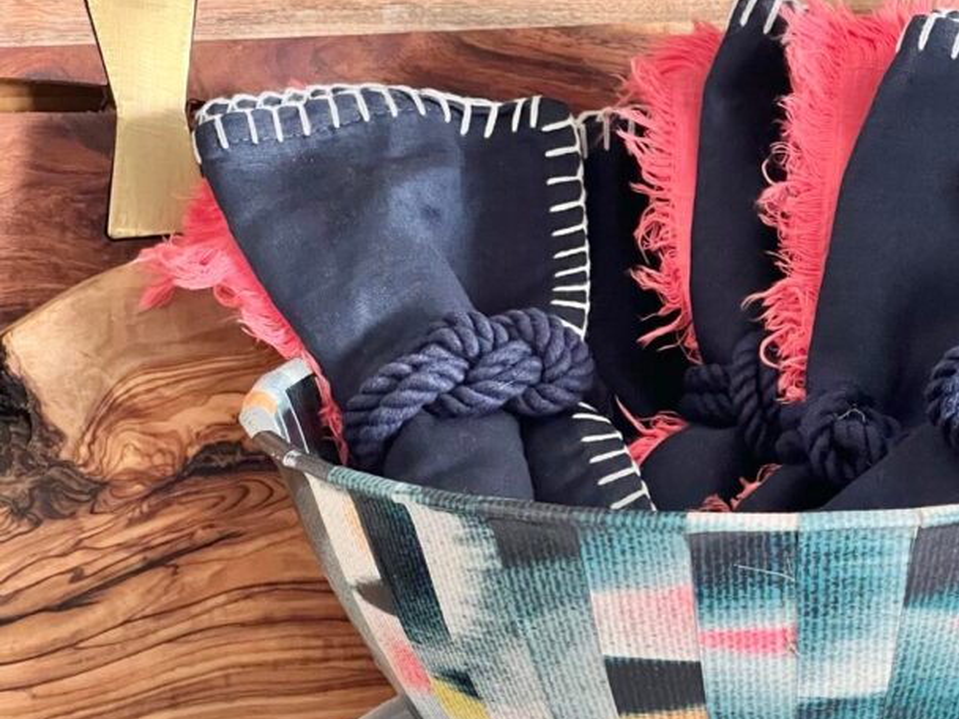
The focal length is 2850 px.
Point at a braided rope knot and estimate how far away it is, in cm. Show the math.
Pixel: (470, 376)
Endpoints: (344, 417), (584, 342)
Span in the image = sqrt((584 - 344)^2 + (417 - 342)^2) = 251 px
Real span: about 6.2 cm
Distance from the camera = focal length * real span / span in the image = 2850 * 6.2 / 251 = 70.4 cm
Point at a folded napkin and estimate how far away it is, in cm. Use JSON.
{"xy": [718, 248], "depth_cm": 75.2}
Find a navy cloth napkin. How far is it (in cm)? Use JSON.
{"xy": [934, 234], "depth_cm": 71.4}
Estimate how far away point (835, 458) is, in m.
0.694
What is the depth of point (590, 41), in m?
0.830
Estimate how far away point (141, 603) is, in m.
0.811
